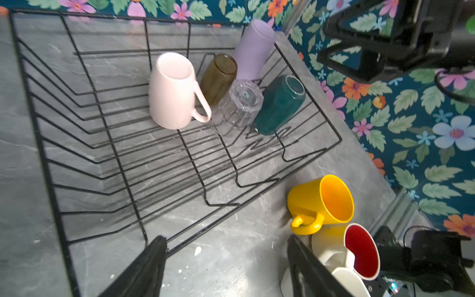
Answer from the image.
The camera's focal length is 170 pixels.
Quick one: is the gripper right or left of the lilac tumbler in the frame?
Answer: Left
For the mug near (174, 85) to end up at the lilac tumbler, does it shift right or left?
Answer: Right
